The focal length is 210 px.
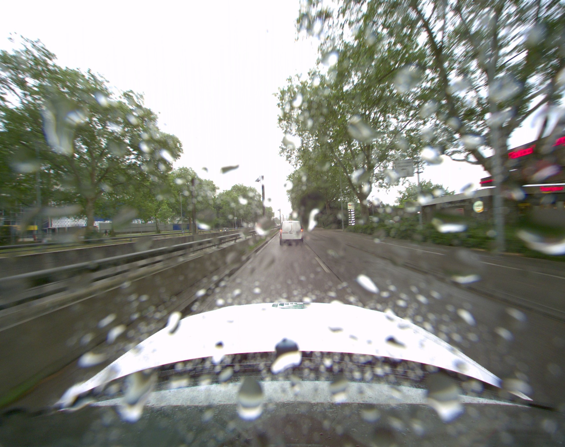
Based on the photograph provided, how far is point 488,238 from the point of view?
29.9ft

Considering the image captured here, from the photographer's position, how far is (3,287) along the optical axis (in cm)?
744

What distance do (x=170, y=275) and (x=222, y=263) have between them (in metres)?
3.07

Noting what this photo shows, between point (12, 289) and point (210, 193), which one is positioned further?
point (210, 193)

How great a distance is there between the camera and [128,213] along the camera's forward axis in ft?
149

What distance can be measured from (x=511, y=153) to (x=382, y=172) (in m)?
12.3

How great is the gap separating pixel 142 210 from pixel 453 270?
58679mm

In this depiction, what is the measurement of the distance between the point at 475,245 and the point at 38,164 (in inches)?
1484

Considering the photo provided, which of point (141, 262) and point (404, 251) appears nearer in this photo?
point (404, 251)

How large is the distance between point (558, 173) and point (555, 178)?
3.90m

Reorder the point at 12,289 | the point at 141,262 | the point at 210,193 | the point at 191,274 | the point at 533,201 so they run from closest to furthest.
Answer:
the point at 191,274, the point at 12,289, the point at 141,262, the point at 533,201, the point at 210,193

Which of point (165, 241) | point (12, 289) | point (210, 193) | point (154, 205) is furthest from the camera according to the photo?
point (210, 193)

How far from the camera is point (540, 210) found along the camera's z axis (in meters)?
26.9

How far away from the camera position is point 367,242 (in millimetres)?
14474

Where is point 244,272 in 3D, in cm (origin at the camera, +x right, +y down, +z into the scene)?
(-138, 162, 695)

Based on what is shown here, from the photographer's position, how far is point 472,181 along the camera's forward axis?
12.7 metres

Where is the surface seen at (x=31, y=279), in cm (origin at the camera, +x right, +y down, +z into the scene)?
(-1000, 223, 830)

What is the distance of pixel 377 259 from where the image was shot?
902 cm

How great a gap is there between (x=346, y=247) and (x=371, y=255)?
138 inches

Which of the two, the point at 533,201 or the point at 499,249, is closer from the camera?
the point at 499,249

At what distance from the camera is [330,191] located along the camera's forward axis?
49110 mm

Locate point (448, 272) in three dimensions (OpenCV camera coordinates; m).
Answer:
(4.48, 1.37, 5.85)

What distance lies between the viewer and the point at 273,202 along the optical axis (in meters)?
14.7
